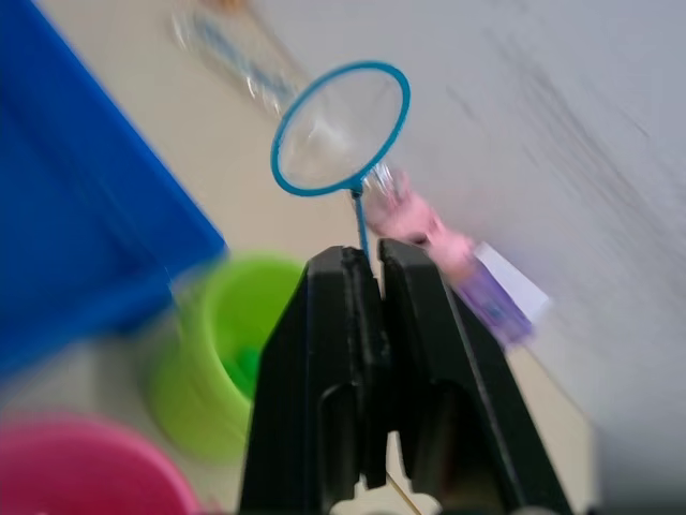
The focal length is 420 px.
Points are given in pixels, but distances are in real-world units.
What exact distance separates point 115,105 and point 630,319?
0.700m

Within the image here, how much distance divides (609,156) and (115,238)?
603 mm

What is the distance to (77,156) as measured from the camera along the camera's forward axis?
0.280 metres

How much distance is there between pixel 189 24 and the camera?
0.528 metres

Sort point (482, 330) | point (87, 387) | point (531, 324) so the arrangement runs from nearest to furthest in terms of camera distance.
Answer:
point (482, 330), point (87, 387), point (531, 324)

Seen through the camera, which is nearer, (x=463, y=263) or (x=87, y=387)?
(x=87, y=387)

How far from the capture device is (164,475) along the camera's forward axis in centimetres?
17.9

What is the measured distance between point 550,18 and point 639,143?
202 mm

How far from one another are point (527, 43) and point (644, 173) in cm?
23.5

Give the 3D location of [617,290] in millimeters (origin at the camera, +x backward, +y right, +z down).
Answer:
(-614, 403, 56)

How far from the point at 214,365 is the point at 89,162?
0.176 m

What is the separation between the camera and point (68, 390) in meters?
0.216

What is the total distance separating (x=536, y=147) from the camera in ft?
1.981

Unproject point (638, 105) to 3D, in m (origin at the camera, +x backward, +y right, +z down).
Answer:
(-0.535, 0.378, -0.189)

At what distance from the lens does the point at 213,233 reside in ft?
0.841

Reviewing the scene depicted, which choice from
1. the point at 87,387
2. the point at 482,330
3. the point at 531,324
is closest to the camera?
the point at 482,330

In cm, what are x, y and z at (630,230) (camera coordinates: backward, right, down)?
(-58.3, 40.0, -3.1)

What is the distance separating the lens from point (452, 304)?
2.69 inches

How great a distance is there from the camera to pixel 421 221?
577 mm

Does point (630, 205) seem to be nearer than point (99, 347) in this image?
No

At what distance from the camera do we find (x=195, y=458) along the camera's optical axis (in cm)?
23.4

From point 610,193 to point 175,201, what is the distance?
576 millimetres

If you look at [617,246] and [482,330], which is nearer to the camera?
[482,330]
